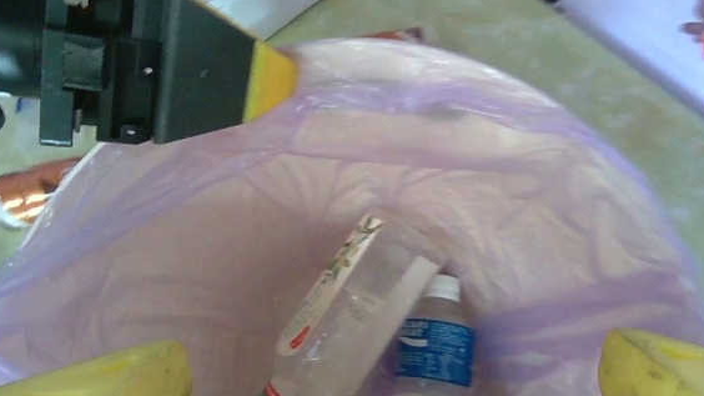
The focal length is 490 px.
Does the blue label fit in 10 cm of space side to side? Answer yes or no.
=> Yes
